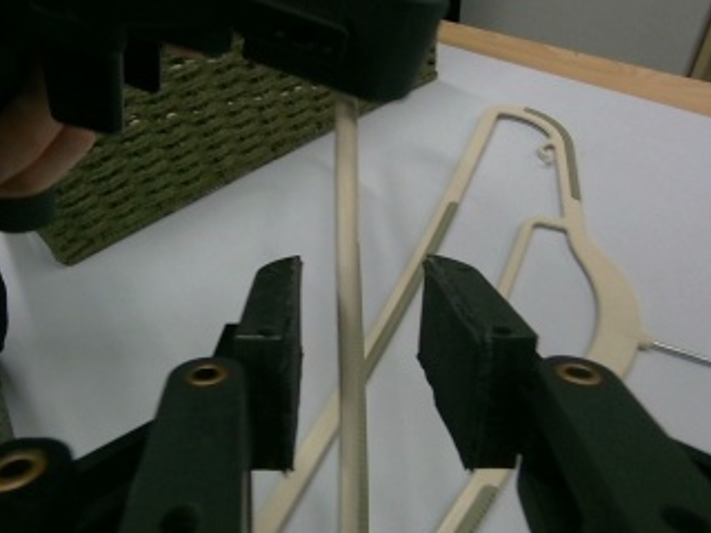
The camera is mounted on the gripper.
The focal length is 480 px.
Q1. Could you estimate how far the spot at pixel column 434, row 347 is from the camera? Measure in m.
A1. 0.095

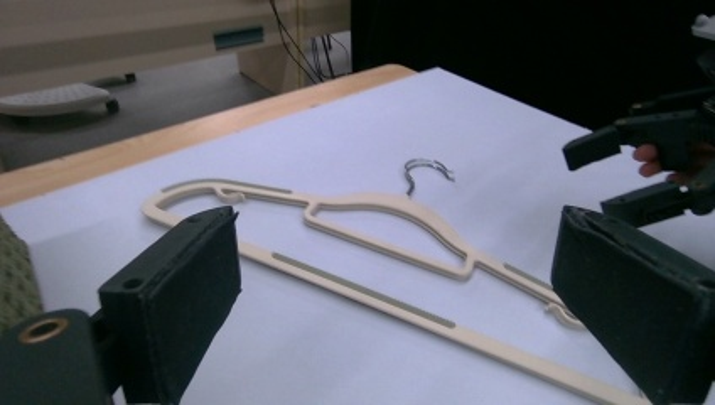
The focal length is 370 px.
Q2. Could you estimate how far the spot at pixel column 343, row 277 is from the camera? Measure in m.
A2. 0.291

